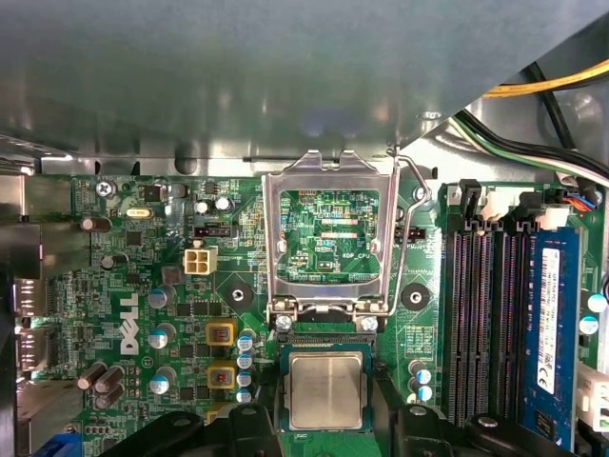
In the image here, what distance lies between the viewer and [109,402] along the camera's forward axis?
0.494 ft

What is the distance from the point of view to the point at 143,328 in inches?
6.33

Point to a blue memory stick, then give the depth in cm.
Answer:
[553,324], 13.8 cm

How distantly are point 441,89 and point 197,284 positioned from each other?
124 mm

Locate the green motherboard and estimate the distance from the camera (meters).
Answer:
[143,285], 0.160 meters

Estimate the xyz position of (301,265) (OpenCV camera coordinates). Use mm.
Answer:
(-2, 14, 160)

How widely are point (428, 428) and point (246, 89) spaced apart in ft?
0.312

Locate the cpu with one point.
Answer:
[327,390]

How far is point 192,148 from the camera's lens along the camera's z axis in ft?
0.454

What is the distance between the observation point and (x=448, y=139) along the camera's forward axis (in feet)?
0.546

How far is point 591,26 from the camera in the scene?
0.167 metres

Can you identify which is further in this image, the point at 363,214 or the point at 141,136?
the point at 363,214

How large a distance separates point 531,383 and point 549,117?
11.6 centimetres

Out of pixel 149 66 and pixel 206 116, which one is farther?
pixel 206 116

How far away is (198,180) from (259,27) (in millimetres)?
115

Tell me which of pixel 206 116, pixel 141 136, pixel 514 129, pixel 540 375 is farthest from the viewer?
pixel 514 129

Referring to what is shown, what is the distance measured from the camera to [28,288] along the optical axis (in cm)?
15.2

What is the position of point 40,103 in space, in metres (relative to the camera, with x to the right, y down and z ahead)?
(-0.060, -0.029, 0.084)

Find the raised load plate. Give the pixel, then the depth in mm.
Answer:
[327, 228], 160 mm

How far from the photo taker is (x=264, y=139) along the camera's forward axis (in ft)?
0.397

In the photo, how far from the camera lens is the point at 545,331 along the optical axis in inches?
5.58
